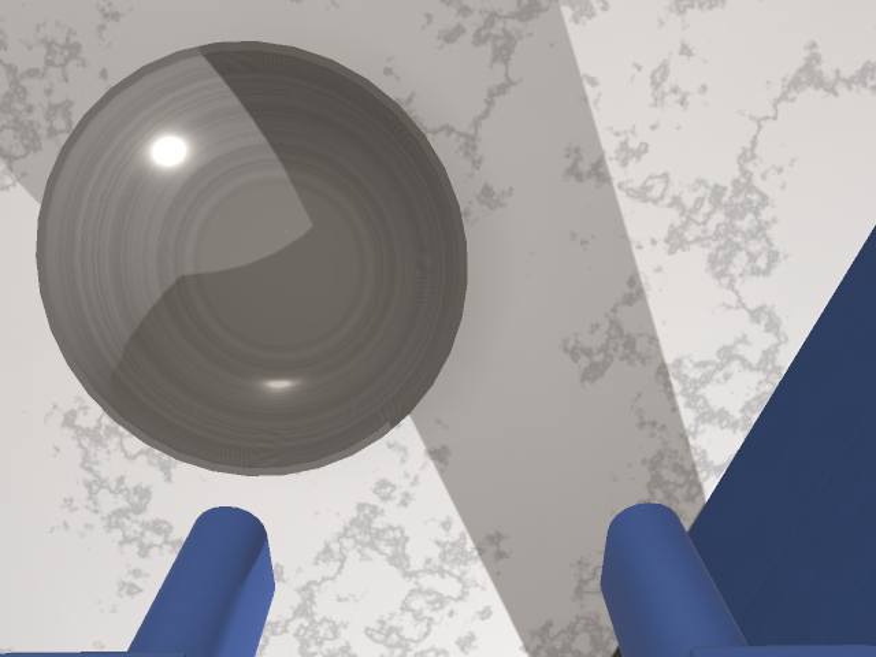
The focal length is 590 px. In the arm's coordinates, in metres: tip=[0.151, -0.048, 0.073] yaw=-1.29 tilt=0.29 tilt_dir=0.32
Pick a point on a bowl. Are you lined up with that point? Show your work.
Bowl: at (252, 258)
Going straight down, the gripper lands at: (441, 380)
Offset right in the picture ≈ -0.077 m
Offset up in the picture ≈ 0.052 m
Picture right, in the arm's axes = (cos(yaw), sin(yaw)) = (cos(-1.29), sin(-1.29)) = (0.277, -0.961)
Picture up, in the arm's axes = (-sin(yaw), cos(yaw)) = (0.961, 0.277)
Move = offset right * picture right + offset up * picture up = -0.077 * (0.277, -0.961) + 0.052 * (0.961, 0.277) = (0.029, 0.088) m
Goal = tip + move = (0.151, -0.048) + (0.029, 0.088) = (0.180, 0.040) m
Distance to move = sqrt(0.029^2 + 0.088^2) = 0.093 m
Lined up (within 0.02 m)? 0.093 >= 0.02, so no
